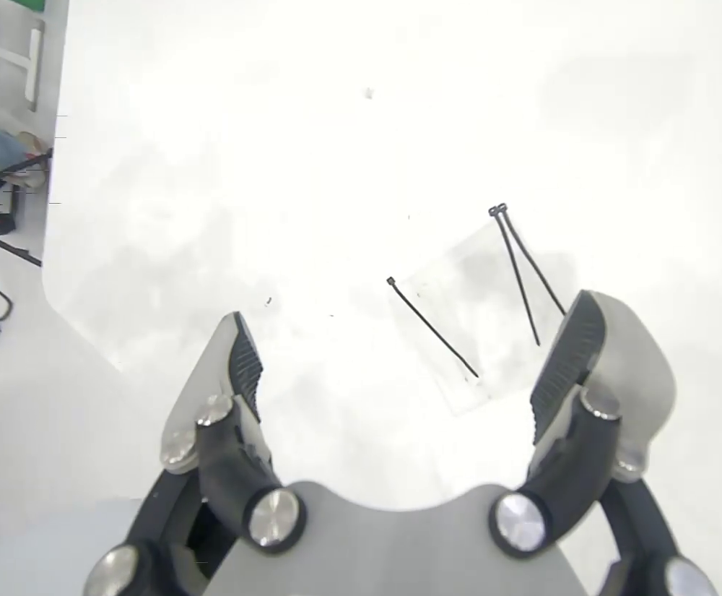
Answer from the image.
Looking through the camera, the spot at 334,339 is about 290 millimeters away.
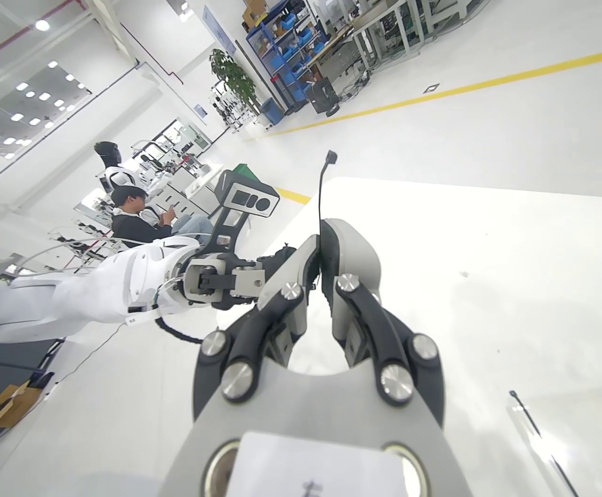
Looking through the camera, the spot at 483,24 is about 2295 millimeters away.
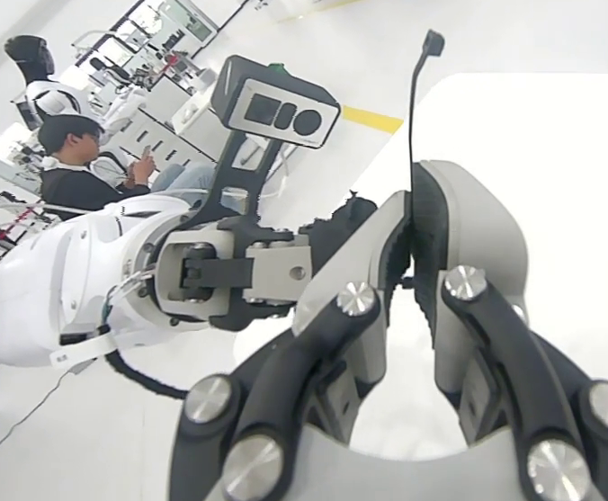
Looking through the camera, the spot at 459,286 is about 86 millimeters away.
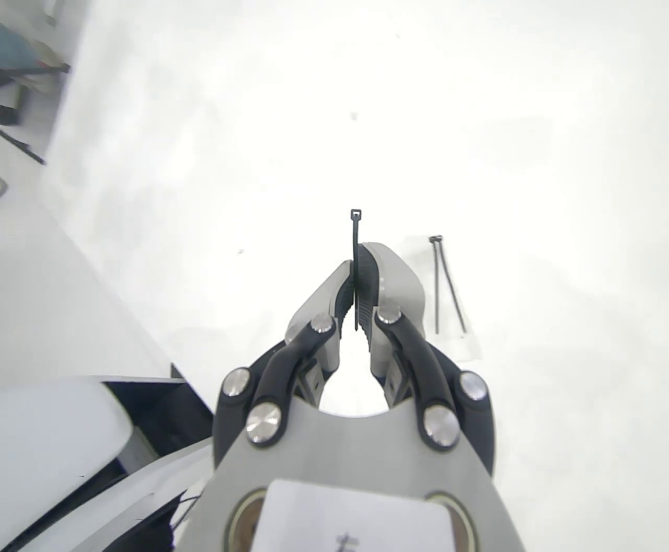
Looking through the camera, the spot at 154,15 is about 327 millimeters away.
